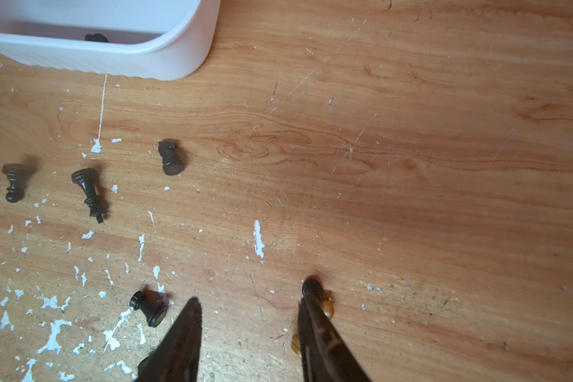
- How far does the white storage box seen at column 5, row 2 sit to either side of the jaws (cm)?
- Left 26 cm.
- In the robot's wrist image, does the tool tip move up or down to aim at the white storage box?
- Up.
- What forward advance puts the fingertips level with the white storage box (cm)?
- 24 cm.
